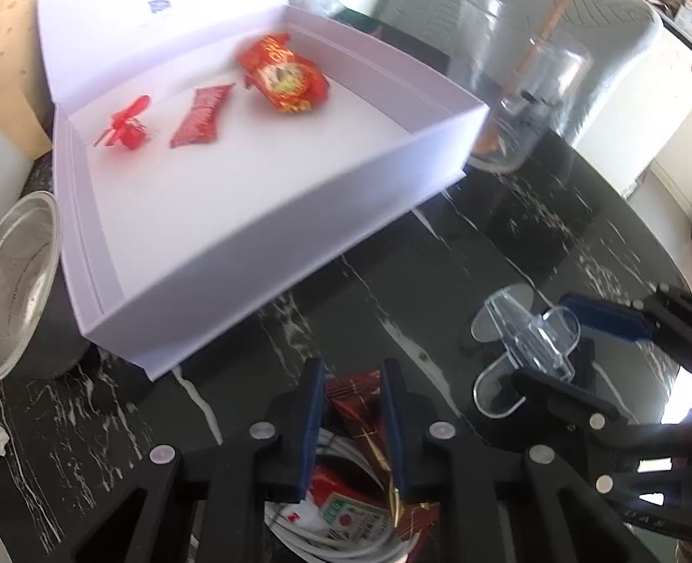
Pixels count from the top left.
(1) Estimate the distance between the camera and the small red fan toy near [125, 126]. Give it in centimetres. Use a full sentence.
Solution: The depth of the small red fan toy near [125, 126] is 17.6 centimetres.
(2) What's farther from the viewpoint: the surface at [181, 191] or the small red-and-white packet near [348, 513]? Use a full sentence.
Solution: Looking at the surface at [181, 191] and the small red-and-white packet near [348, 513], the one further back is the surface at [181, 191].
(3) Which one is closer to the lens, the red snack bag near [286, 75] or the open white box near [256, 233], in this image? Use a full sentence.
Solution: Of the red snack bag near [286, 75] and the open white box near [256, 233], nearest the camera position is the open white box.
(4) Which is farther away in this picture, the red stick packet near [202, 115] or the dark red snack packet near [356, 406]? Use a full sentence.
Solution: Seen from the camera, of the red stick packet near [202, 115] and the dark red snack packet near [356, 406] the further one is the red stick packet.
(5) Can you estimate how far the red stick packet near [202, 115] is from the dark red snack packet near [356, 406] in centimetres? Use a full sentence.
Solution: Between the dark red snack packet near [356, 406] and the red stick packet near [202, 115], the distance is 21.6 centimetres.
